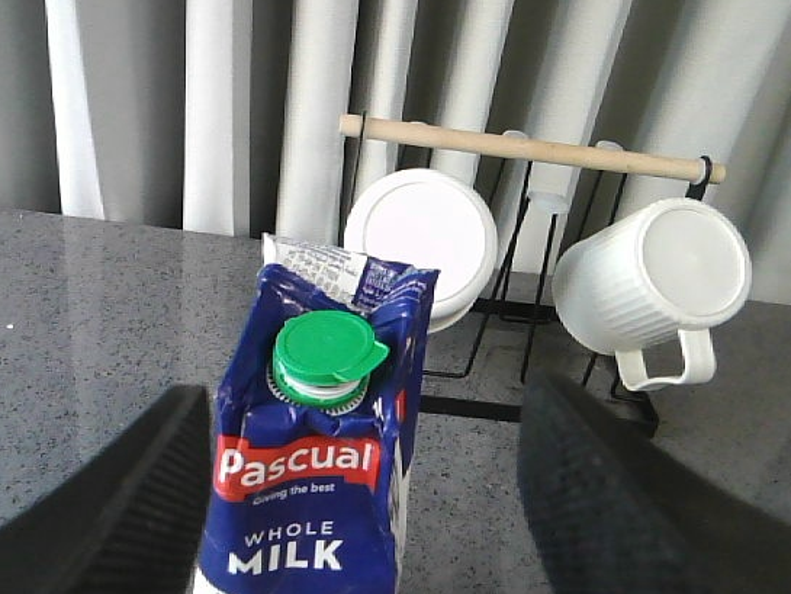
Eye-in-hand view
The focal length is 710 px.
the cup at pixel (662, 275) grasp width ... 111mm
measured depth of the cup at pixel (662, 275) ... 392mm
